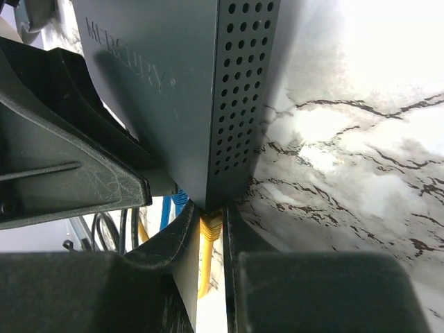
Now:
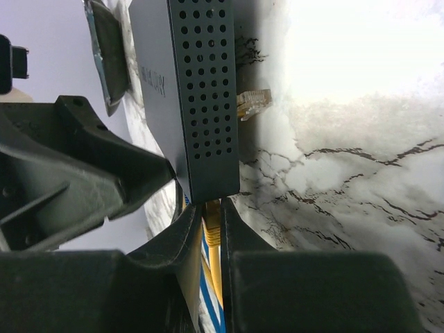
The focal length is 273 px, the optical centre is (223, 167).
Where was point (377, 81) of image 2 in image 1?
[398, 33]
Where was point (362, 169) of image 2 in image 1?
[360, 121]
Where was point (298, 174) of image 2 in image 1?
[284, 125]
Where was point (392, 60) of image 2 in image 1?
[420, 13]
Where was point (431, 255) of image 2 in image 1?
[412, 200]
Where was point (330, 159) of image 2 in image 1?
[325, 110]
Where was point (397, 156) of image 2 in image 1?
[401, 109]
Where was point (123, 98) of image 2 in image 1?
[45, 27]
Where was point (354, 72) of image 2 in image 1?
[374, 22]
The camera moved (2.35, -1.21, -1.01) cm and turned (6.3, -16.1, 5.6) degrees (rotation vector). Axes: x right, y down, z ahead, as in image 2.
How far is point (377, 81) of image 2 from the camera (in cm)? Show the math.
Same point in image 1: (398, 33)
Lens distortion: small
Corrected for the turn = (398, 33) rotated by (-6.3, 16.1, -5.6) degrees = (501, 17)
Shift in x = 501 - 377 = 124 px
Pixels from centre = 501 - 223 = 278 px
Depth = (focal length · move right - pixels from centre · move ahead) / shift = (273 · 2.35 - 278 · (-1.01)) / 124 = (641.55 - (-280.78)) / 124 = 922.33 / 124 = 7.4 cm
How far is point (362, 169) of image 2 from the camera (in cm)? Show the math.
Same point in image 1: (360, 121)
Lens distortion: small
Corrected for the turn = (360, 121) rotated by (-6.3, 16.1, -5.6) degrees = (466, 125)
Shift in x = 466 - 362 = 104 px
Pixels from centre = 466 - 223 = 243 px
Depth = (focal length · move right - pixels from centre · move ahead) / shift = (273 · 2.35 - 243 · (-1.01)) / 104 = (641.55 - (-245.43)) / 104 = 886.98 / 104 = 8.5 cm
